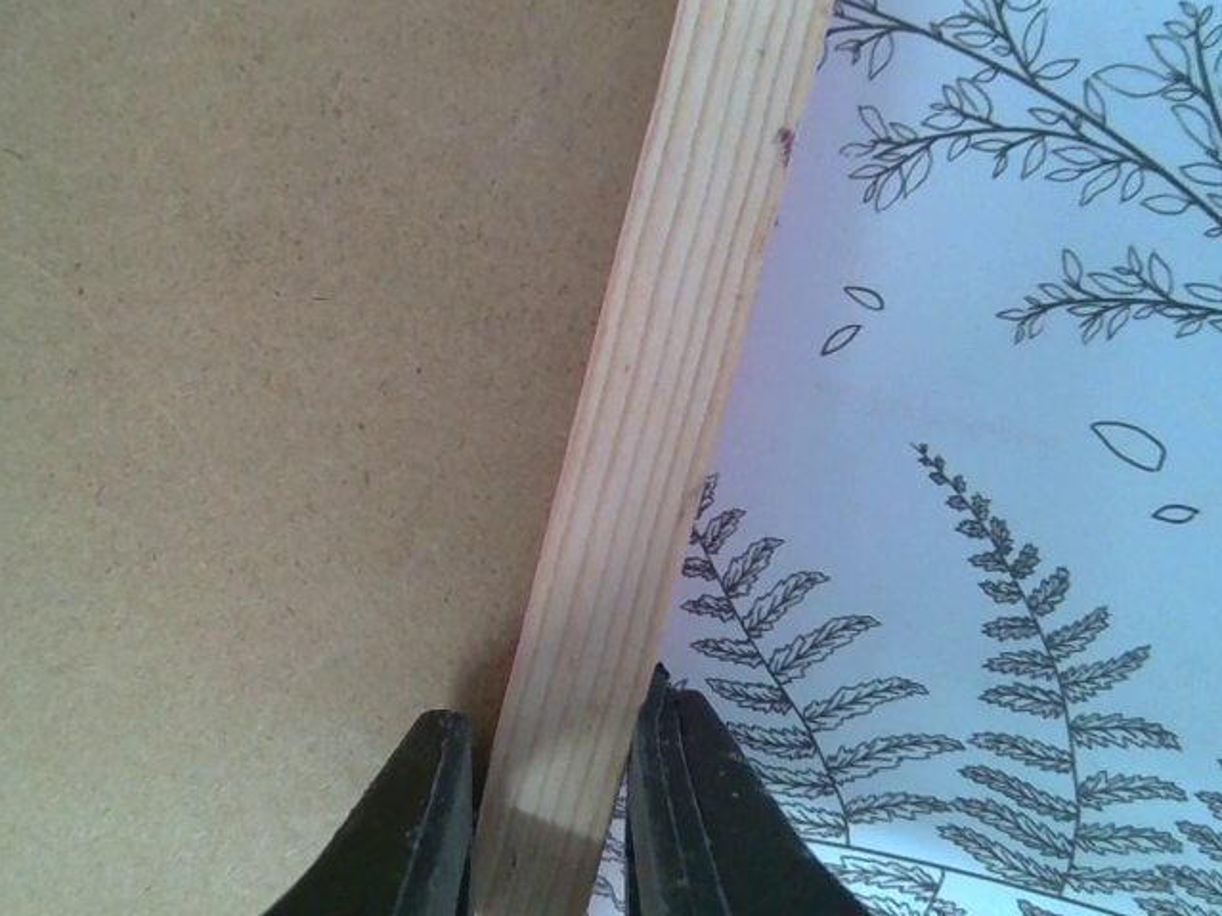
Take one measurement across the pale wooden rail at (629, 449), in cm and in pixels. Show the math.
Actual size ≈ 1.4 cm
Endpoints: (572, 435), (707, 470)
Size in pixels = √((707 - 572)² + (470 - 435)²) = 139 px
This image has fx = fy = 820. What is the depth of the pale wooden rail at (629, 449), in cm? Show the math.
Distance = focal length × actual size / size in pixels = 820 × 1.4 / 139 = 8.3 cm
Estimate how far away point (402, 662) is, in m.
0.099
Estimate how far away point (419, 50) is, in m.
0.092
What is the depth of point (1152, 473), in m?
0.092
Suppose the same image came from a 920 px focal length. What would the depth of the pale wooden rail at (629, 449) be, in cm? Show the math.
Distance = focal length × actual size / size in pixels = 920 × 1.4 / 139 = 9.3 cm
